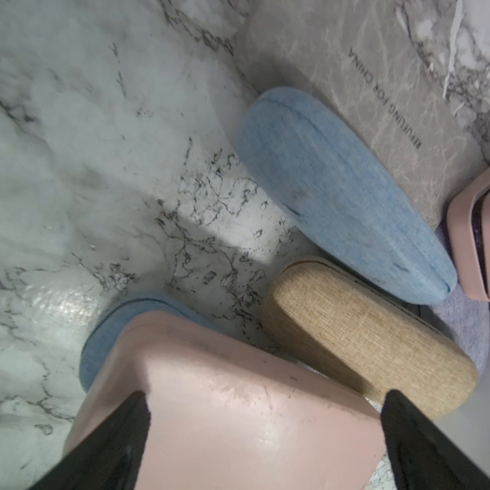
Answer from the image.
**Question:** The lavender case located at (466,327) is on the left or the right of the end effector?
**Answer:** Right, that's it.

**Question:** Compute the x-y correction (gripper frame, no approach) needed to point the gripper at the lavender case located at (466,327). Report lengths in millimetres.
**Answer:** The in-plane displacement from the gripper axis to the lavender case located at (466,327) amounts to 155 millimetres right and 53 millimetres down.

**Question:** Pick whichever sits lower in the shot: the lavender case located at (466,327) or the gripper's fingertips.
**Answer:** The gripper's fingertips are lower in the shot.

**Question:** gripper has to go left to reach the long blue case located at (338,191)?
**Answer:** No.

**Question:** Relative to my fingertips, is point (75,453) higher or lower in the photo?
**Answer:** In the photo, point (75,453) appears lower than the fingertips.

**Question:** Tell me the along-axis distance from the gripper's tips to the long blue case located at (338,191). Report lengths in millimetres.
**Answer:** Around 59 millimetres to go.

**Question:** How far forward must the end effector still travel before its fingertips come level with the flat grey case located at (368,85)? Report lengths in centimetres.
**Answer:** 10.0 centimetres in the pointing direction.

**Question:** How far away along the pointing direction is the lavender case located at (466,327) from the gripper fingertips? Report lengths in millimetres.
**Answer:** Looks like 95 millimetres.

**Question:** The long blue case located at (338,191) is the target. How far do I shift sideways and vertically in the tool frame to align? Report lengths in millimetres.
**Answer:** The gripper should go 36 millimetres right and 54 millimetres up.

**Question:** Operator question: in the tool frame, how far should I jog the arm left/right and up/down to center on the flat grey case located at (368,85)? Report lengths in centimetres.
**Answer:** Move 5.7 centimetres right and 9.5 centimetres up.

